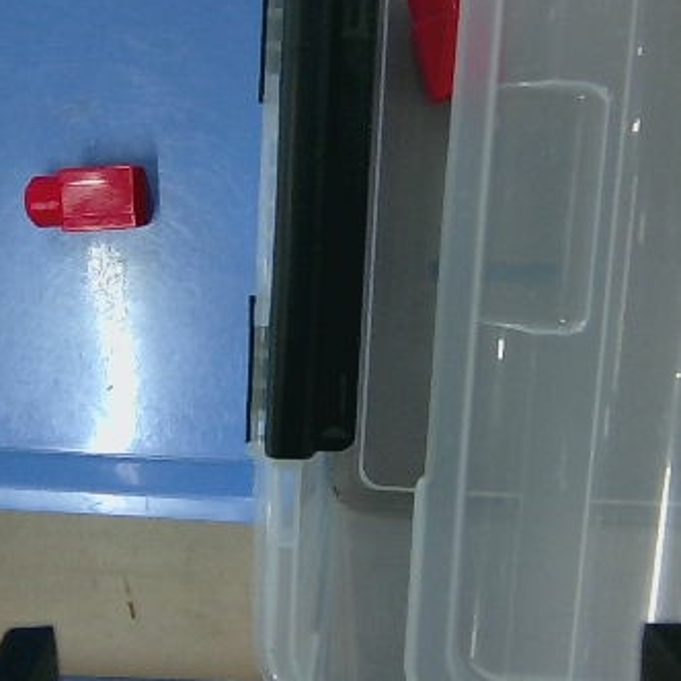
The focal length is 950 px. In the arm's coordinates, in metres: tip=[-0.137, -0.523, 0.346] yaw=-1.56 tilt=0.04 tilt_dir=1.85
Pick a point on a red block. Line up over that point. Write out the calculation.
Red block: pixel (89, 197)
Spot straight below the gripper: (339, 396)
Gap right in the image ≈ -0.121 m
Gap up in the image ≈ 0.067 m
Image right, in the arm's axes = (cos(yaw), sin(yaw)) = (cos(-1.56), sin(-1.56)) = (0.011, -1.000)
Image up, in the arm's axes = (-sin(yaw), cos(yaw)) = (1.000, 0.011)
Move = gap right × image right + gap up × image up = -0.121 × (0.011, -1.000) + 0.067 × (1.000, 0.011) = (0.066, 0.122) m
Goal = tip + move = (-0.137, -0.523) + (0.066, 0.122) = (-0.071, -0.401) m
Distance to move = √(0.066² + 0.122²) = 0.139 m
Lined up to begin with (within 0.02 m)? 0.139 ≥ 0.02, so no
